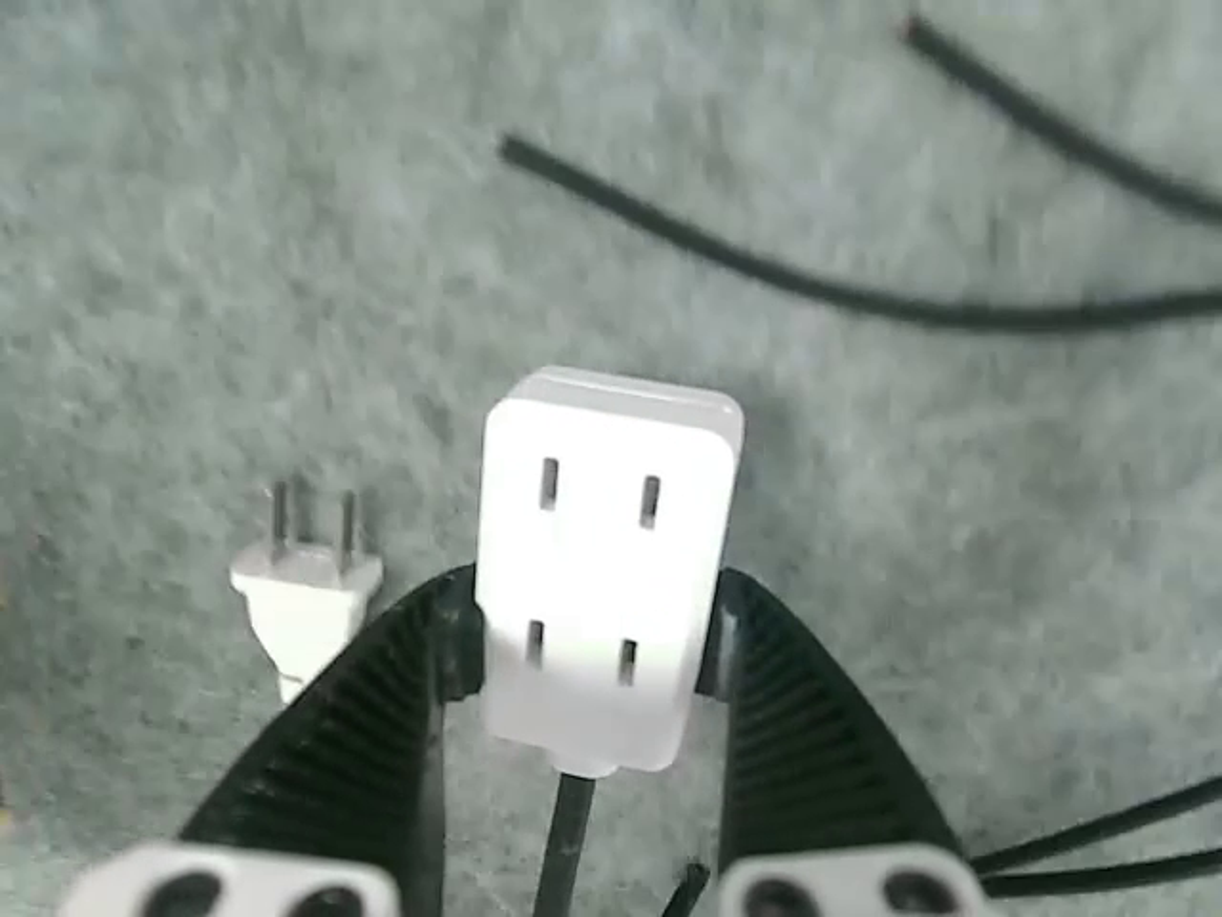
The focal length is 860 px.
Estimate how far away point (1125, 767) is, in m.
0.168
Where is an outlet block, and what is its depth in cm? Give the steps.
Position in the image: (606, 476)
Edges: (477, 565), (717, 584)
Size in pixels = √((717 − 477)² + (584 − 565)²) = 241 px
Real size ≈ 3.4 cm
Depth = focal length × real size ÷ size in pixels = 860 × 3.4 ÷ 241 = 12.1 cm
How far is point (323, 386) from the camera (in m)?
0.145
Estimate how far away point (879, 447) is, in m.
0.141
